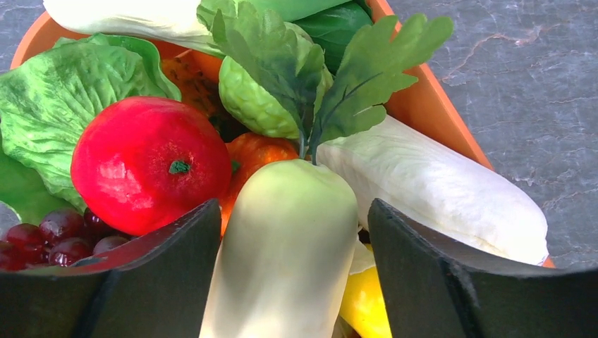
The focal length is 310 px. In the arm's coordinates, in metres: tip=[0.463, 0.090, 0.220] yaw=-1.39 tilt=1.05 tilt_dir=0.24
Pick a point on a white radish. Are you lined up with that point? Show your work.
White radish: pixel (282, 282)
Where the gripper would land if lowered vertically: (294, 204)
Gap right in the picture: about -0.002 m
Gap up in the picture: about -0.033 m
Picture right, in the arm's axes = (cos(yaw), sin(yaw)) = (cos(-1.39), sin(-1.39)) = (0.180, -0.984)
Picture up, in the arm's axes = (-sin(yaw), cos(yaw)) = (0.984, 0.180)
Move = gap right * picture right + gap up * picture up = -0.002 * (0.180, -0.984) + (-0.033) * (0.984, 0.180) = (-0.033, -0.004) m
Target = tip + move = (0.463, 0.090) + (-0.033, -0.004) = (0.430, 0.086) m
Distance to move = sqrt((-0.033)^2 + (-0.004)^2) = 0.033 m
Lined up (within 0.02 m)? 0.033 >= 0.02, so no
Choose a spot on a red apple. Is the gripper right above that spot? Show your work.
Red apple: pixel (148, 172)
Where the gripper would land if lowered vertically: (294, 204)
Gap right in the picture: about -0.062 m
Gap up in the picture: about 0.012 m
Picture right, in the arm's axes = (cos(yaw), sin(yaw)) = (cos(-1.39), sin(-1.39)) = (0.180, -0.984)
Picture up, in the arm's axes = (-sin(yaw), cos(yaw)) = (0.984, 0.180)
Move = gap right * picture right + gap up * picture up = -0.062 * (0.180, -0.984) + 0.012 * (0.984, 0.180) = (0.001, 0.063) m
Target = tip + move = (0.463, 0.090) + (0.001, 0.063) = (0.464, 0.153) m
Distance to move = sqrt(0.001^2 + 0.063^2) = 0.063 m
Lined up (within 0.02 m)? 0.063 >= 0.02, so no
